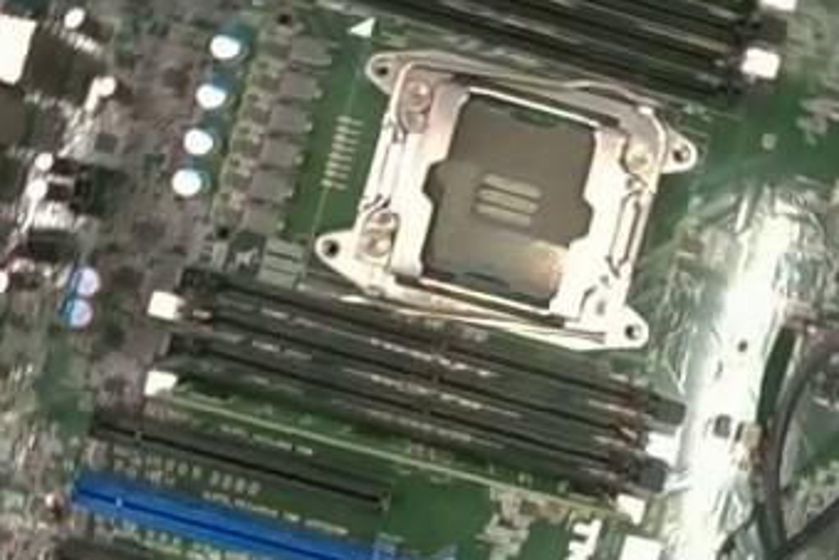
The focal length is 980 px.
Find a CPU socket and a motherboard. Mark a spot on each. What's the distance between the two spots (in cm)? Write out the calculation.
CPU socket: at (508, 192), depth: about 29.5 cm
Motherboard: at (421, 204), depth: about 28.8 cm
Offset in the image plane: about 2.6 cm
Depth offset = 29.5 - 28.8 = 0.7 cm
Distance = sqrt(offset in the image plane^2 + depth offset^2) = sqrt(2.6^2 + 0.7^2) = 2.7 cm
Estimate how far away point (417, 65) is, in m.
0.292
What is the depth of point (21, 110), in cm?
28.5
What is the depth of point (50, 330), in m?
0.292
